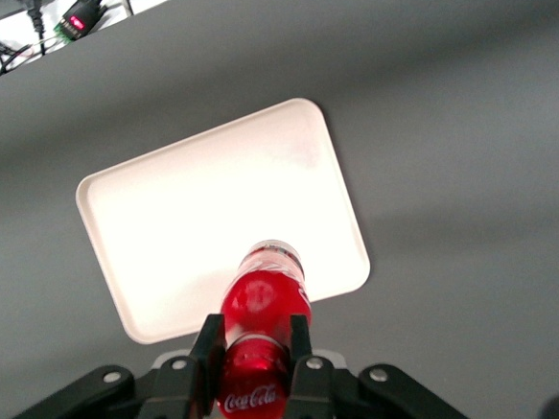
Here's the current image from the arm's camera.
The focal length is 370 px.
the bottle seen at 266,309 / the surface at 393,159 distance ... 36cm
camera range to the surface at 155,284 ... 54cm
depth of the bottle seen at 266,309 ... 17cm
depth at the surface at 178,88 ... 50cm
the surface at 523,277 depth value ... 48cm
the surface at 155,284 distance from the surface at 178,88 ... 28cm
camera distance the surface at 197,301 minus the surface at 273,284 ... 36cm
